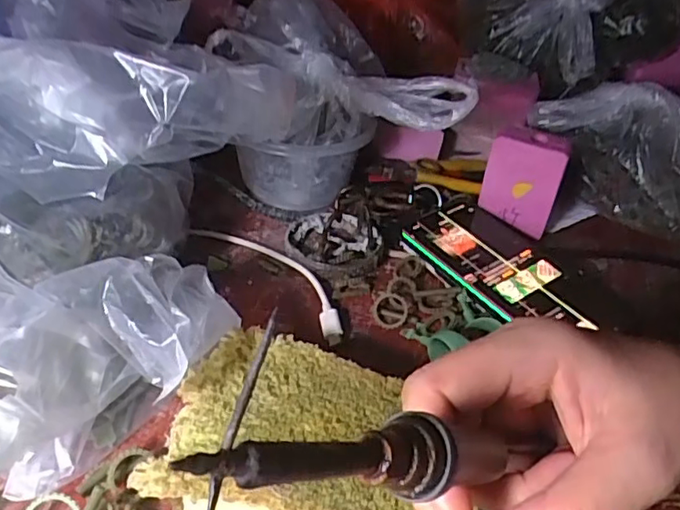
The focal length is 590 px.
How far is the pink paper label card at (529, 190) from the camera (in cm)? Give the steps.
Opposite edges: (540, 131), (508, 224)
Real span ≈ 7.4 cm
Span in the image = √((540 − 508)² + (224 − 131)²) = 98 px
Distance = focal length × real span / span in the image = 590 × 7.4 / 98 = 44.6 cm
